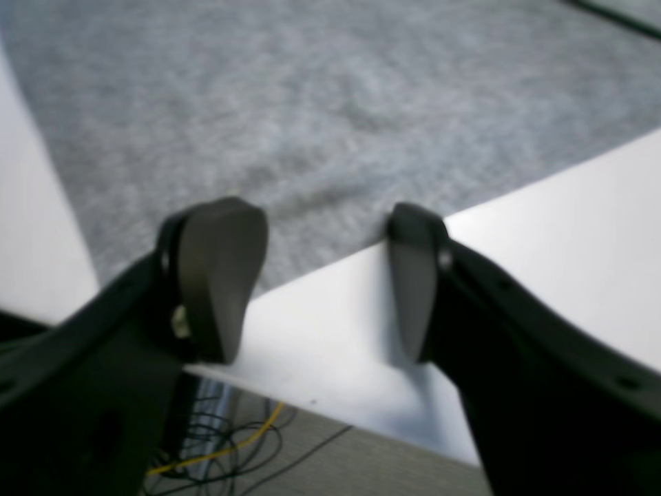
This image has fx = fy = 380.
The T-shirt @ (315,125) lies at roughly 138 millimeters from the camera.
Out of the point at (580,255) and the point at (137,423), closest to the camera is the point at (137,423).
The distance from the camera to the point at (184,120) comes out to 139 millimeters.
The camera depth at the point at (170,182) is 138 millimeters.
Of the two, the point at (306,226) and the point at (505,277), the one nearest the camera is the point at (505,277).
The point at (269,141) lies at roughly 137 millimeters from the camera.
